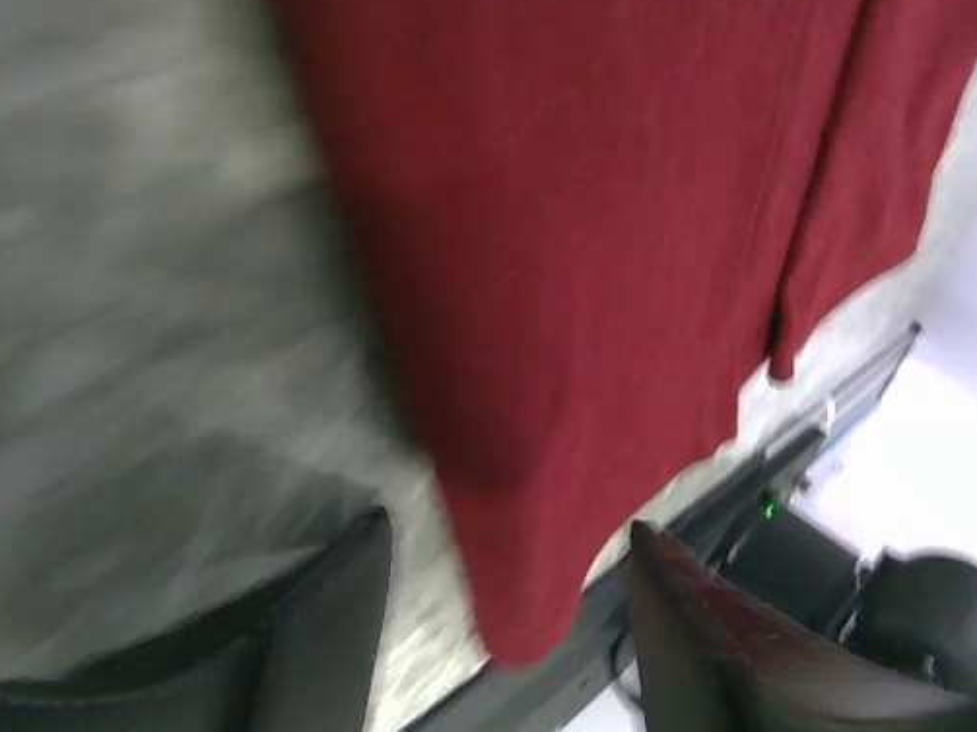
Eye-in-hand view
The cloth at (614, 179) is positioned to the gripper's right.
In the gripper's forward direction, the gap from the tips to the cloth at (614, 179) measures 3.9 cm.
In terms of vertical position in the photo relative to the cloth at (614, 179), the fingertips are further down.
